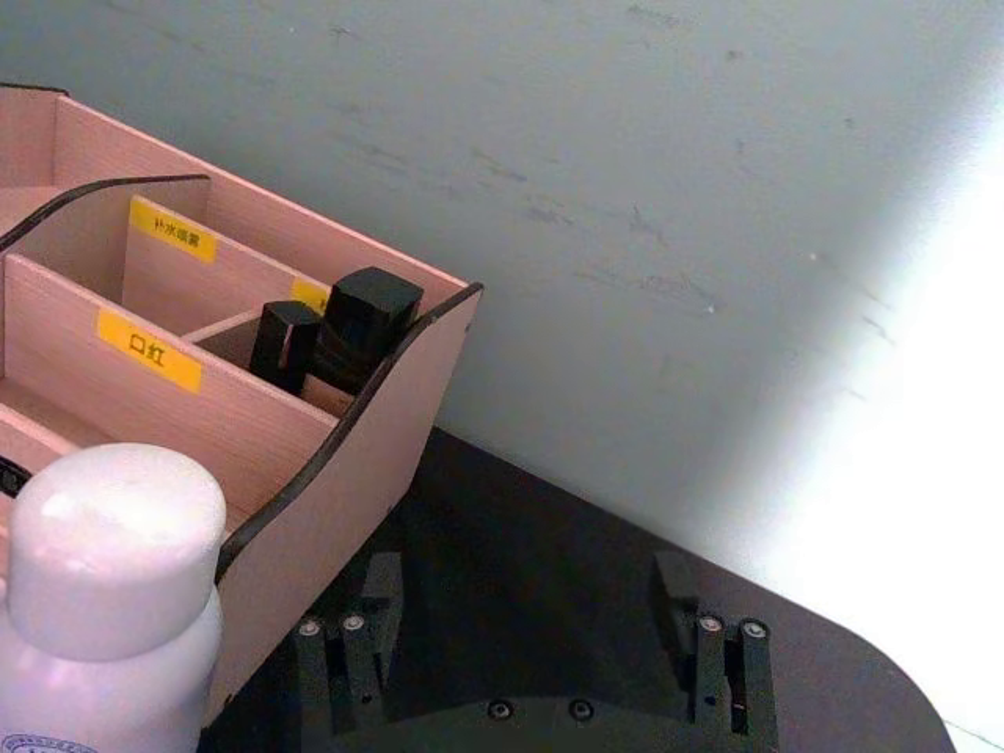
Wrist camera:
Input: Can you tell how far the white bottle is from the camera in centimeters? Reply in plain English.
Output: The white bottle lies at roughly 10.8 centimeters from the camera.
